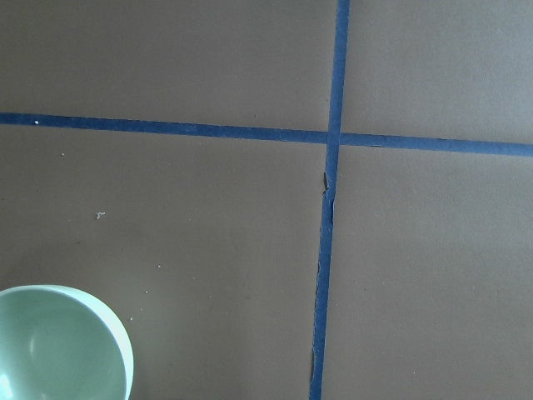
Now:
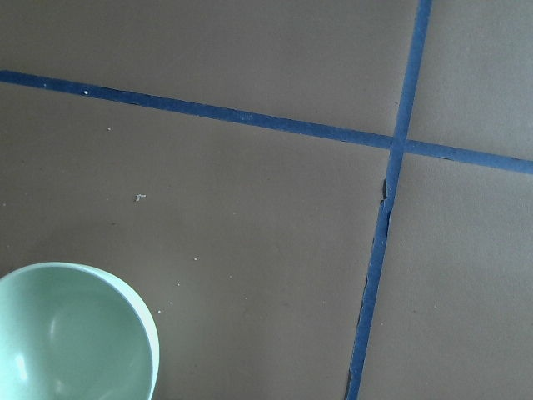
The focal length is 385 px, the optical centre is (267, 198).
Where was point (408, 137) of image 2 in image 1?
[341, 131]
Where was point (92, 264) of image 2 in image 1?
[61, 283]
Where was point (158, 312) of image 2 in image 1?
[130, 319]
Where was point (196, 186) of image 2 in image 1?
[152, 198]
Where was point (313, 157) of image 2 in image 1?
[257, 158]
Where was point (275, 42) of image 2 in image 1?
[209, 56]
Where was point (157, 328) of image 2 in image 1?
[130, 335]
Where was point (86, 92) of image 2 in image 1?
[36, 122]
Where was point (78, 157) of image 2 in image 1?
[37, 184]
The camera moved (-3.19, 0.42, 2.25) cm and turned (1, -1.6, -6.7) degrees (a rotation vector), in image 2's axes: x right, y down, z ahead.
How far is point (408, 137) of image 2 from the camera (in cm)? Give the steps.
Same point in image 1: (341, 131)
Lens distortion: small
Without the rotation = (341, 131) rotated by (-1, 1.6, 6.7) degrees = (359, 147)
Shift in x = 359 - 408 = -49 px
Pixels from centre = 359 - 267 = 92 px
Depth = (focal length * move right - pixels from centre * move ahead) / shift = (385 * (-3.19) - 92 * 2.25) / (-49) = (-1228.15 - 207) / (-49) = -1435.15 / (-49) = 29.3 cm
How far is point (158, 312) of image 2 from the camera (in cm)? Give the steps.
Same point in image 1: (130, 319)
Lens distortion: small
Without the rotation = (130, 319) rotated by (-1, 1.6, 6.7) degrees = (128, 309)
Shift in x = 128 - 158 = -30 px
Pixels from centre = 128 - 267 = -139 px
Depth = (focal length * move right - pixels from centre * move ahead) / shift = (385 * (-3.19) - (-139) * 2.25) / (-30) = (-1228.15 - (-312.75)) / (-30) = -915.4 / (-30) = 30.5 cm
